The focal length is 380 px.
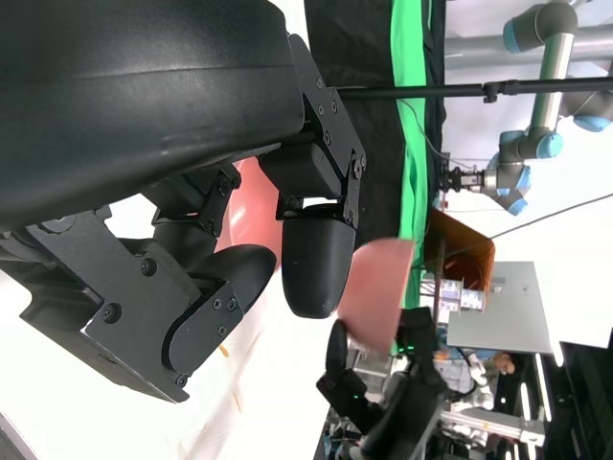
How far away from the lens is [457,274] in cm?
117.8

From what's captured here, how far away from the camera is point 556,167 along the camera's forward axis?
183.9 cm

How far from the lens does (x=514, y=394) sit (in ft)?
14.325

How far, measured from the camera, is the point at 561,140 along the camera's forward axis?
3.654ft

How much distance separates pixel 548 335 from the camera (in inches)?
53.76

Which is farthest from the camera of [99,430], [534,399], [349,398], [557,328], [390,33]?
[534,399]

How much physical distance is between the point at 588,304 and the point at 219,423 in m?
2.407

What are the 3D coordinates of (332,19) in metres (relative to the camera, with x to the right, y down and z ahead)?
(0.041, -0.407, 0.728)

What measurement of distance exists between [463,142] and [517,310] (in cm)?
85.5

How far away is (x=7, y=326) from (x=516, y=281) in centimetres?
175.3

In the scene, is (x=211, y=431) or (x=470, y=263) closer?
(x=211, y=431)

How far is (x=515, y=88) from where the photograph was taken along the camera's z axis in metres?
0.729

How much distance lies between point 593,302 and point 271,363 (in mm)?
2303

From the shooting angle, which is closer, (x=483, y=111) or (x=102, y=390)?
(x=102, y=390)

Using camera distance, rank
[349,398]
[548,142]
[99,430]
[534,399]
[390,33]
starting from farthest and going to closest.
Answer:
[534,399], [548,142], [390,33], [349,398], [99,430]

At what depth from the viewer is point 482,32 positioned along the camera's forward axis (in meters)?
1.590

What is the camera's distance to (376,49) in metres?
0.747

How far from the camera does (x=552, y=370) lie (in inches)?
172.95

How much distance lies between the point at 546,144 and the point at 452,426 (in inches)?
87.37

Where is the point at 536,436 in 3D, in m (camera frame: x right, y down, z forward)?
(1.386, 1.272, 2.312)

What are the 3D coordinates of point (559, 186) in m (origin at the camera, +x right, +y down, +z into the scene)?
(1.239, -0.218, 1.878)

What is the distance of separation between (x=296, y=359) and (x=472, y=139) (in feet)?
5.426

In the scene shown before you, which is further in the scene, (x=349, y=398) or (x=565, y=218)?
(x=565, y=218)
